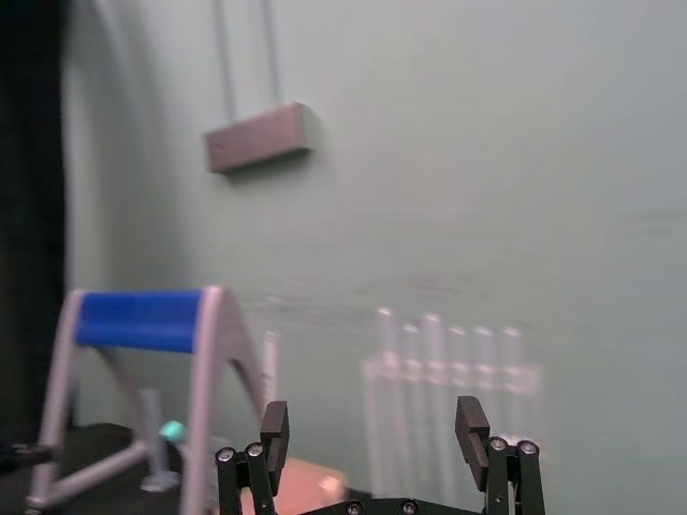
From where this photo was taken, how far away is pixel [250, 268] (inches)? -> Maybe 37.2in.
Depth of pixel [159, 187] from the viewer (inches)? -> The camera is 42.6in from pixel [159, 187].
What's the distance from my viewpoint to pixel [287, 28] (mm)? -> Its depth is about 818mm.
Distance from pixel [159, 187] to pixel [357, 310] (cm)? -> Close to 64.1cm.
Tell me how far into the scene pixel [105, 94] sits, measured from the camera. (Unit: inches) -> I'd estimate 45.7in.
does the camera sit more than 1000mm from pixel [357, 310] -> nope
